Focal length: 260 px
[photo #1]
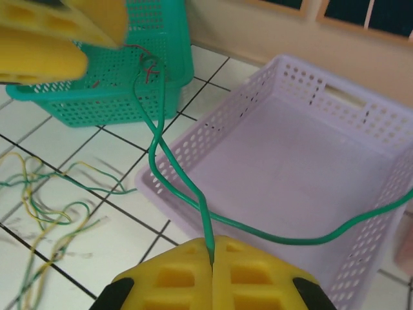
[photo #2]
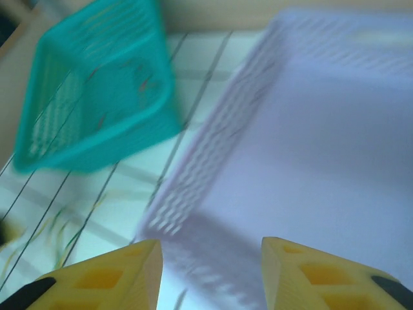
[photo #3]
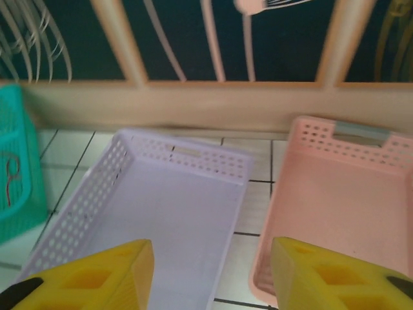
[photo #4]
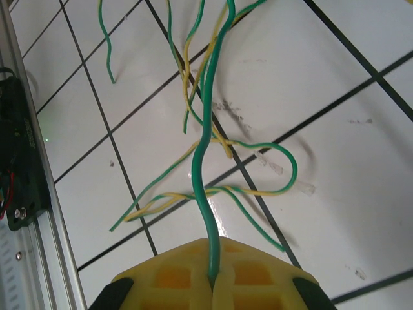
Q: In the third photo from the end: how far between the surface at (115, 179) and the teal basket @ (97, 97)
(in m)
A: Approximately 0.213 m.
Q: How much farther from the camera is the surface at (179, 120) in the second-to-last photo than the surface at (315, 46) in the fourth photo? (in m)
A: 0.397 m.
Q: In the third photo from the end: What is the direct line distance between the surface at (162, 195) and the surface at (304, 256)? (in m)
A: Approximately 0.210 m.
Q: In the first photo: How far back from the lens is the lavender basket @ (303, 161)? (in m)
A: Approximately 0.403 m.
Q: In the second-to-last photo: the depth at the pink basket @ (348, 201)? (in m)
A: Approximately 0.417 m.
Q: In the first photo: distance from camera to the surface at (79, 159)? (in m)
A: Approximately 0.408 m.
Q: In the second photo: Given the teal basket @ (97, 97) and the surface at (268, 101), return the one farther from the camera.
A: The teal basket @ (97, 97).
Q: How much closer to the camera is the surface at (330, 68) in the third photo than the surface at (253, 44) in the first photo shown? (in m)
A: 0.139 m.
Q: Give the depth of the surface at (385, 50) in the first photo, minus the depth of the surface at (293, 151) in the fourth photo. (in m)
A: 0.266 m.
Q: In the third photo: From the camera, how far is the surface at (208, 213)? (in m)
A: Approximately 0.436 m.
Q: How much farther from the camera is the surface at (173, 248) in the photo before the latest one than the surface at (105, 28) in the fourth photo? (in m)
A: 0.133 m.
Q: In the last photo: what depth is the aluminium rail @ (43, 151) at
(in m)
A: Approximately 0.302 m.
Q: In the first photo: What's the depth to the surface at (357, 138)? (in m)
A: Approximately 0.427 m.
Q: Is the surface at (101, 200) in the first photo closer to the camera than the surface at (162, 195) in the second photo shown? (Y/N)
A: N.
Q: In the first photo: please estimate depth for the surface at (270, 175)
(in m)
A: Approximately 0.389 m.
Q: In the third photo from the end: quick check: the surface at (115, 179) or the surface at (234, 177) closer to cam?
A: The surface at (234, 177).
